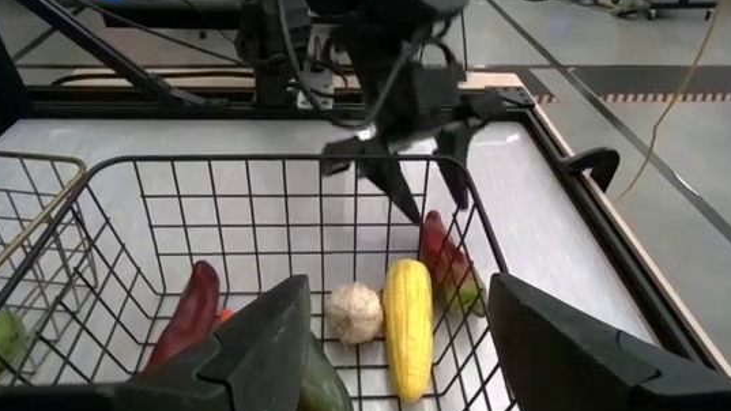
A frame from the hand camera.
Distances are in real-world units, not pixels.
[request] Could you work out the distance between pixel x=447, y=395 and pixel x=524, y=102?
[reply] Approximately 48.5 centimetres
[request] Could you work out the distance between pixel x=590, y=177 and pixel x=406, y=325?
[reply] Approximately 34.2 centimetres
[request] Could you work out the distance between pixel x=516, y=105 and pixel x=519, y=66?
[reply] Approximately 266.1 centimetres
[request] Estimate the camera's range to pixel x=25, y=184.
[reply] Approximately 50.4 centimetres
